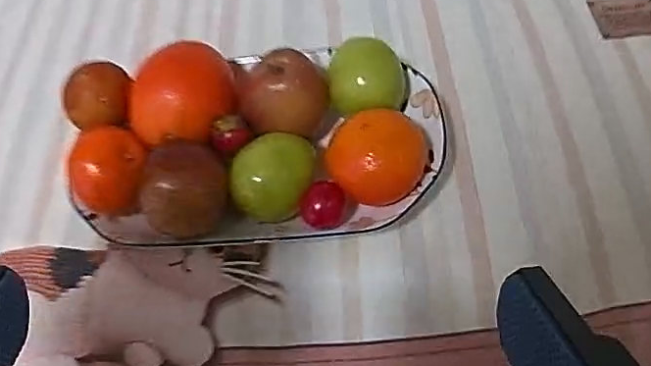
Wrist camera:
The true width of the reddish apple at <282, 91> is 6.1 cm.
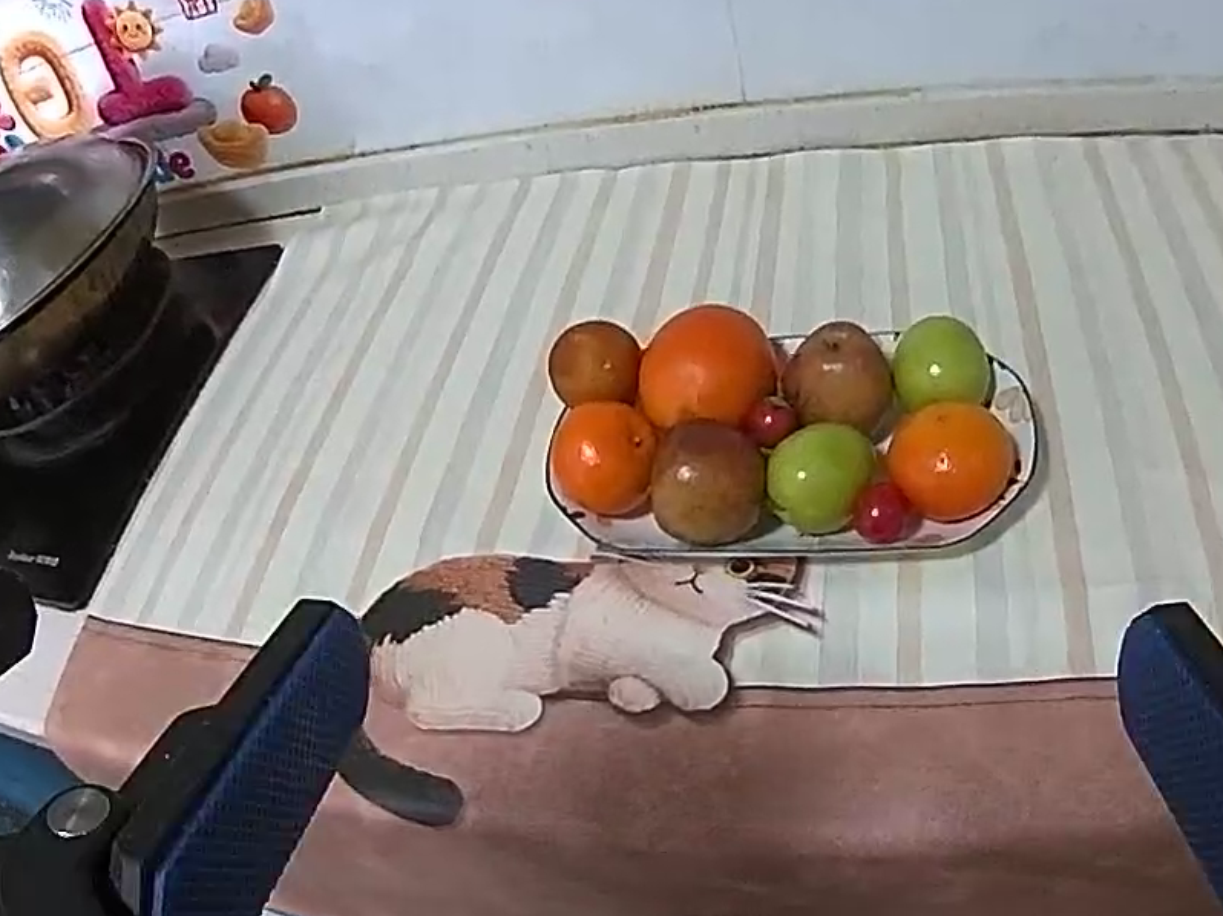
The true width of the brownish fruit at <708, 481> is 5.6 cm.
